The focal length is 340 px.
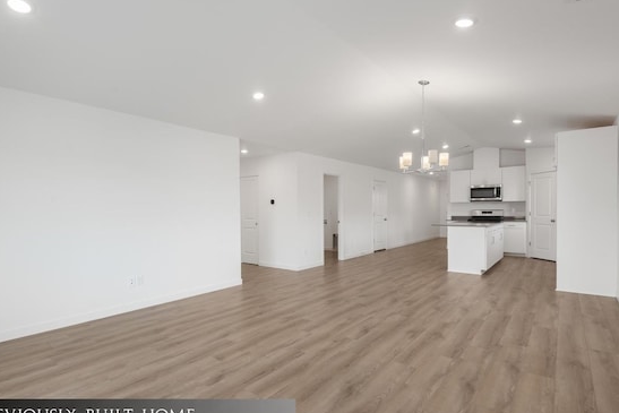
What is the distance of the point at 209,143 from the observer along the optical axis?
5.63m

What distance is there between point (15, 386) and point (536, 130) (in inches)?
335

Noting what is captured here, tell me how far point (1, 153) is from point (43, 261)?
1220 millimetres

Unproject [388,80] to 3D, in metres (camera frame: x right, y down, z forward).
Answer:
(0.94, -1.50, 4.21)

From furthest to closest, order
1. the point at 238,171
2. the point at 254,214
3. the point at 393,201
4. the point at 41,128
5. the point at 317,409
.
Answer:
the point at 393,201, the point at 254,214, the point at 238,171, the point at 41,128, the point at 317,409

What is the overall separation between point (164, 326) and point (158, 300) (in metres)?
1.03

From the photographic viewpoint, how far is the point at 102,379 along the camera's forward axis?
104 inches

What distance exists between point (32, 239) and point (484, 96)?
5791 mm

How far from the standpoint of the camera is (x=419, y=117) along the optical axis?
5931 millimetres

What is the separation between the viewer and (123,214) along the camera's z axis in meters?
4.48

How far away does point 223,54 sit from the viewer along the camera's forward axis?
3.23 metres

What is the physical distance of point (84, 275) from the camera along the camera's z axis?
13.3 ft

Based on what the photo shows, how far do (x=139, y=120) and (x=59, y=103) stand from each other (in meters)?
0.95

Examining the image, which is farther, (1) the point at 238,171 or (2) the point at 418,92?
(1) the point at 238,171

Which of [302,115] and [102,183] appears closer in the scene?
[102,183]

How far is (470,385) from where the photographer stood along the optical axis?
260 cm

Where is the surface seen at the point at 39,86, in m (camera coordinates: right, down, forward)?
(-2.85, -1.26, 3.55)

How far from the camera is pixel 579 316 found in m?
4.31

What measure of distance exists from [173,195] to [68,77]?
6.72 feet

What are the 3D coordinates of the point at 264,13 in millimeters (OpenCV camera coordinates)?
(-344, -1443, 2612)

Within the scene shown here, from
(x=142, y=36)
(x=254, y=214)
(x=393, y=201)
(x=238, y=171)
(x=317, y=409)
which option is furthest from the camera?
(x=393, y=201)

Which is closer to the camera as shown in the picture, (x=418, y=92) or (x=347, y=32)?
(x=347, y=32)

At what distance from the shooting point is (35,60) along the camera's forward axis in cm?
305
